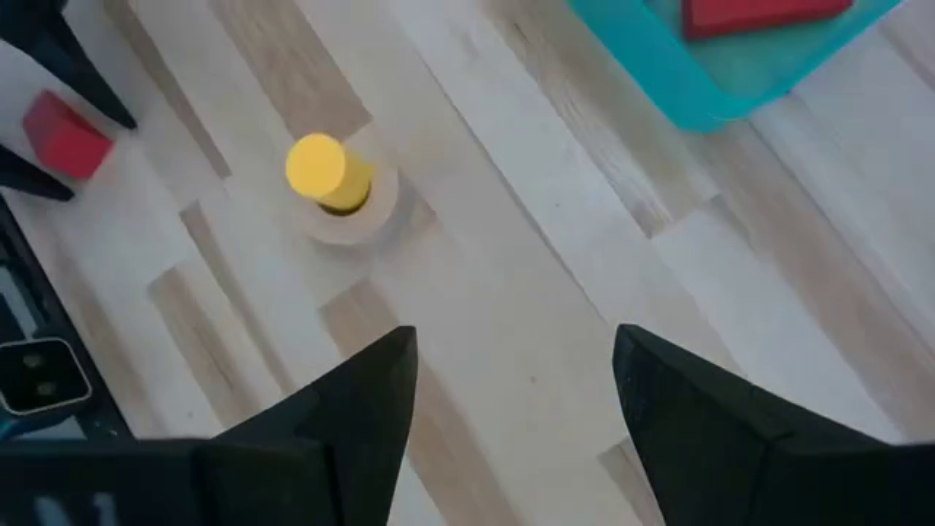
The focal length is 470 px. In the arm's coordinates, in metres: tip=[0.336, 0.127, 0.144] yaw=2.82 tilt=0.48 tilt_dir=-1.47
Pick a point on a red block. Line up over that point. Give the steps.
Red block: pixel (69, 145)
Going straight down, the gripper lands at: (553, 320)
Error right in the image ≈ -0.297 m
Error up in the image ≈ 0.106 m
Image right, in the arm's axes = (cos(yaw), sin(yaw)) = (cos(2.82), sin(2.82)) = (-0.949, 0.316)
Image up, in the arm's axes = (-sin(yaw), cos(yaw)) = (-0.316, -0.949)
Move = error right * image right + error up * image up = -0.297 * (-0.949, 0.316) + 0.106 * (-0.316, -0.949) = (0.248, -0.194) m
New position = tip + move = (0.336, 0.127) + (0.248, -0.194) = (0.584, -0.067) m
Distance to move = sqrt(0.248^2 + (-0.194)^2) = 0.315 m
Lined up to begin with (within 0.02 m)? 0.315 >= 0.02, so no
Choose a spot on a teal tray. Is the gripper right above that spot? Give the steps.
Teal tray: pixel (754, 63)
Going straight down, the gripper lands at: (553, 320)
Error right in the image ≈ 0.106 m
Error up in the image ≈ 0.134 m
Image right, in the arm's axes = (cos(yaw), sin(yaw)) = (cos(2.82), sin(2.82)) = (-0.949, 0.316)
Image up, in the arm's axes = (-sin(yaw), cos(yaw)) = (-0.316, -0.949)
Move = error right * image right + error up * image up = 0.106 * (-0.949, 0.316) + 0.134 * (-0.316, -0.949) = (-0.143, -0.094) m
New position = tip + move = (0.336, 0.127) + (-0.143, -0.094) = (0.193, 0.033) m
Distance to move = sqrt((-0.143)^2 + (-0.094)^2) = 0.171 m
Lined up (within 0.02 m)? 0.171 >= 0.02, so no
